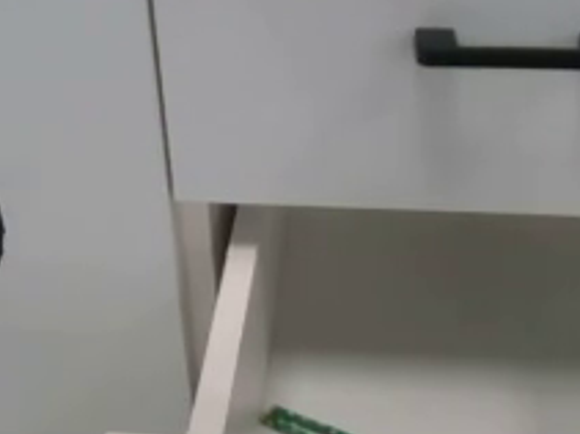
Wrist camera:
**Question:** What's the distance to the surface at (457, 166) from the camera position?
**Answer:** Maybe 20.3 in.

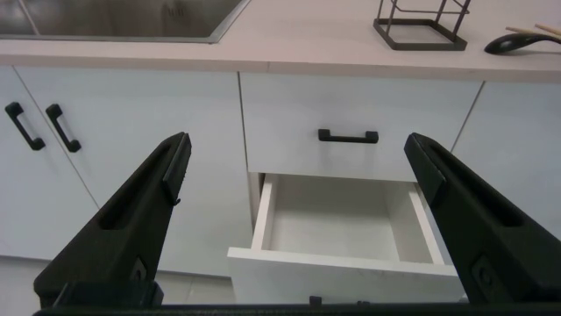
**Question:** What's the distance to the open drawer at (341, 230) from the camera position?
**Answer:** Maybe 27.7 in.

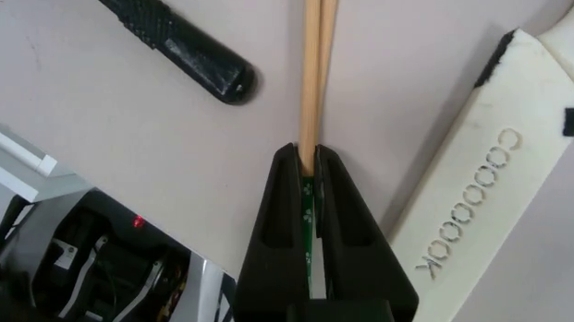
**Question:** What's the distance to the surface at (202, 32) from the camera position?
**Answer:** Maybe 4.7 in.

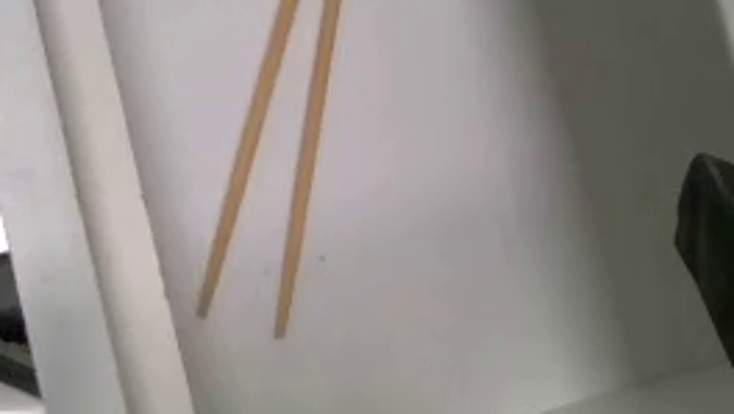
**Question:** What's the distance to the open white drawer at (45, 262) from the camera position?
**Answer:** Maybe 7.7 in.

